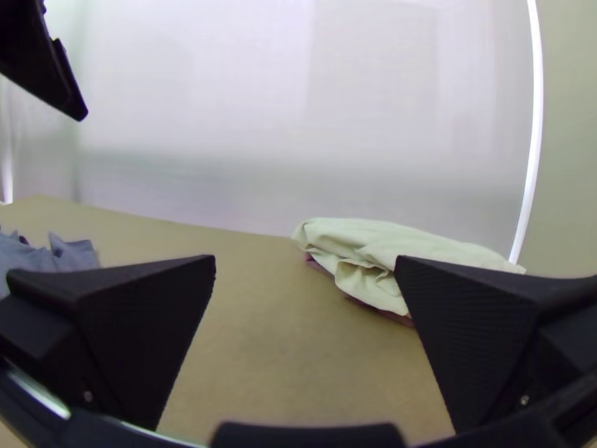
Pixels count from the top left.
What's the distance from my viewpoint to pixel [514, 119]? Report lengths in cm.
From the lens, pixel [514, 119] is about 53.6 cm away.
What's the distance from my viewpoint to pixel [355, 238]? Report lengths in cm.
From the lens, pixel [355, 238] is about 37.1 cm away.
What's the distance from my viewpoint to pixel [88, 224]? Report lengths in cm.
From the lens, pixel [88, 224] is about 51.7 cm away.
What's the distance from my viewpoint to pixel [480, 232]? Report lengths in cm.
From the lens, pixel [480, 232] is about 62.7 cm away.
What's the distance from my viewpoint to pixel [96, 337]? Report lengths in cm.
From the lens, pixel [96, 337] is about 4.6 cm away.
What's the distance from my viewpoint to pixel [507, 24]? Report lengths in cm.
From the lens, pixel [507, 24] is about 45.7 cm away.
